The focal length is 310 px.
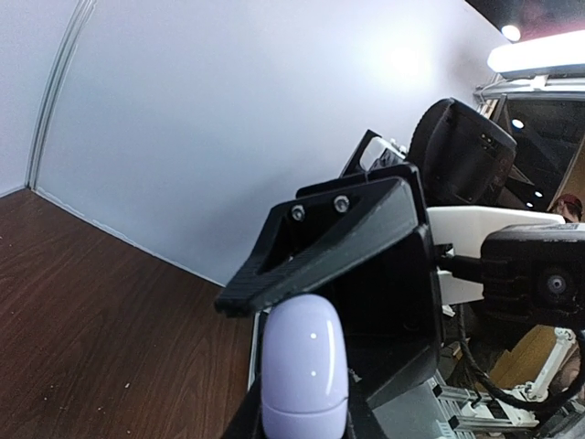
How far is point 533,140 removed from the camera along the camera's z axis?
2962mm

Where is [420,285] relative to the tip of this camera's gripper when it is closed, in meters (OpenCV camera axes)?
(0.052, -0.028, 0.033)

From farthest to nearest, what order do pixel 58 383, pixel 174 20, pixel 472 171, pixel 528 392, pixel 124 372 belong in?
1. pixel 528 392
2. pixel 174 20
3. pixel 124 372
4. pixel 58 383
5. pixel 472 171

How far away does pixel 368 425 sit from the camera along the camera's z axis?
0.06 metres

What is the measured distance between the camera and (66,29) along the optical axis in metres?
0.50

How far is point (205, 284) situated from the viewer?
68.4 cm

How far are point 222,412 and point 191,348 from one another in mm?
134

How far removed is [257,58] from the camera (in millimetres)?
608

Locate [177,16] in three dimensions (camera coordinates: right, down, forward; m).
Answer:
(-0.284, -0.492, 0.555)

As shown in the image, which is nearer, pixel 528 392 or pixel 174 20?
pixel 174 20

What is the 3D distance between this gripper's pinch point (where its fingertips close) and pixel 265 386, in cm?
3.8

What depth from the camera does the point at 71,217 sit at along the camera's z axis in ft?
2.02

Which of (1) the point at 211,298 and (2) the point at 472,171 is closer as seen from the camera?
(2) the point at 472,171

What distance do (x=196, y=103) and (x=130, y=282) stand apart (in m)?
0.41

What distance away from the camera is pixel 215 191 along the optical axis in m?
0.70

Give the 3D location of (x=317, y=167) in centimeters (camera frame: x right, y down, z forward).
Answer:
(3.9, -14.2, 70.0)

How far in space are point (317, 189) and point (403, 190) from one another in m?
0.05

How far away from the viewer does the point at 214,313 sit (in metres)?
0.61

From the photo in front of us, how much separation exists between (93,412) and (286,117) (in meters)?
0.66

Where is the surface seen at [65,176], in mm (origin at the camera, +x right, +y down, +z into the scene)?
(-627, -142, 648)

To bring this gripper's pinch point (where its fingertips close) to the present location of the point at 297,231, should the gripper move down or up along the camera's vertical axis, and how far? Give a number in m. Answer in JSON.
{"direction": "up", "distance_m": 0.052}

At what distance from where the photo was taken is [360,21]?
59.2 cm

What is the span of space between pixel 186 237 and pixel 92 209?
0.914 feet

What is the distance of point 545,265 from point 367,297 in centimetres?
8.2

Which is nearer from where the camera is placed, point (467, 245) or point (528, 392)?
point (467, 245)

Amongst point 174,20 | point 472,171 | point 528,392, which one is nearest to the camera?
point 472,171

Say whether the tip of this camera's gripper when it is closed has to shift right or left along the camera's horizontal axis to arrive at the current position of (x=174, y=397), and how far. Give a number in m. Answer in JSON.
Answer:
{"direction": "left", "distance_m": 0.188}
